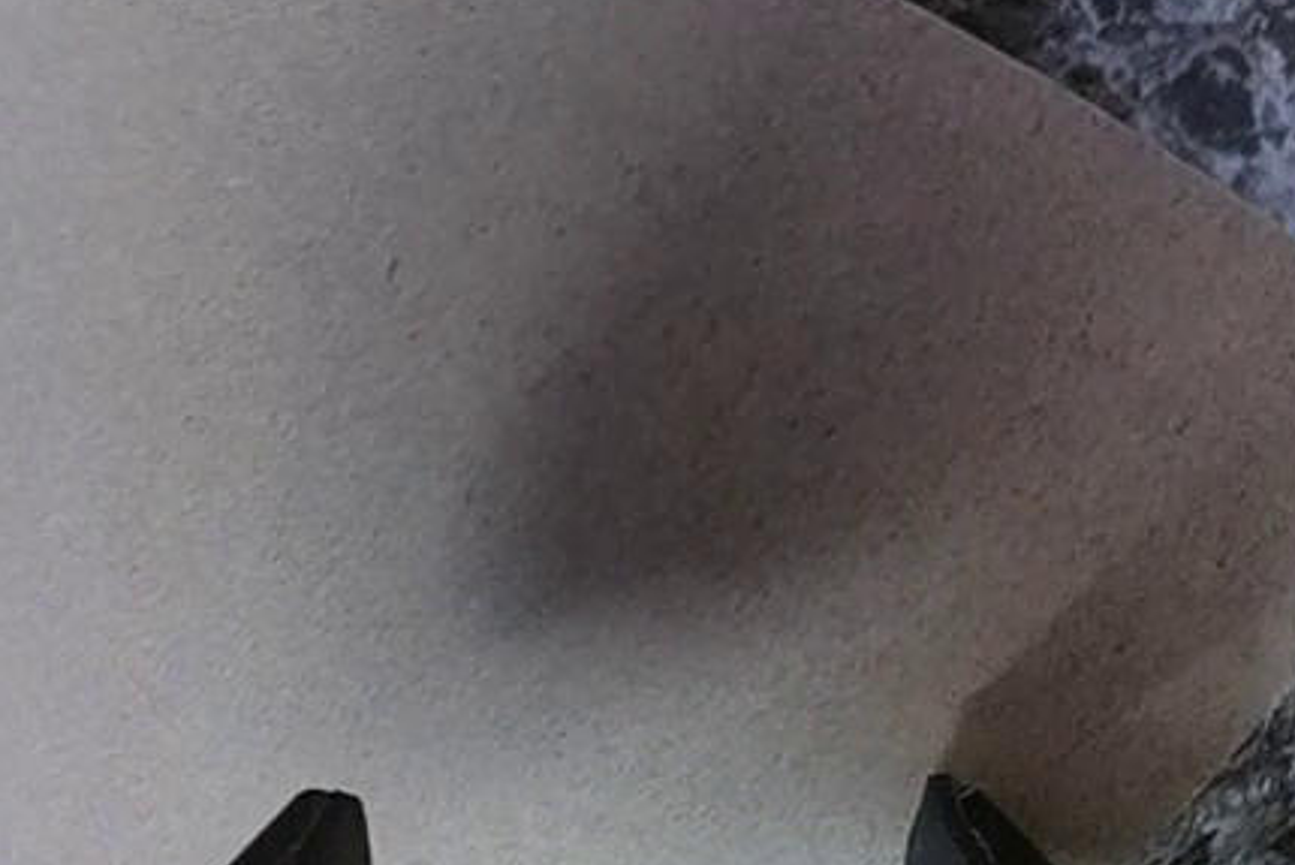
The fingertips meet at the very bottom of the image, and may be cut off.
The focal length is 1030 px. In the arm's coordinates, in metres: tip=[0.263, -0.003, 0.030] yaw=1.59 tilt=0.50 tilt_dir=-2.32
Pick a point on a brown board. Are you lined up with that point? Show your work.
Brown board: at (377, 311)
Spot straight below the gripper: (701, 758)
Gap right in the image ≈ -0.041 m
Gap up in the image ≈ 0.051 m
Image right, in the arm's axes = (cos(yaw), sin(yaw)) = (cos(1.59), sin(1.59)) = (-0.019, 1.000)
Image up, in the arm's axes = (-sin(yaw), cos(yaw)) = (-1.000, -0.019)
Move = gap right × image right + gap up × image up = -0.041 × (-0.019, 1.000) + 0.051 × (-1.000, -0.019) = (-0.050, -0.042) m
Target = tip + move = (0.263, -0.003) + (-0.050, -0.042) = (0.213, -0.045) m
Length of the move = √((-0.050)² + (-0.042)²) = 0.065 m
Lined up (within 0.02 m)? 0.065 ≥ 0.02, so no
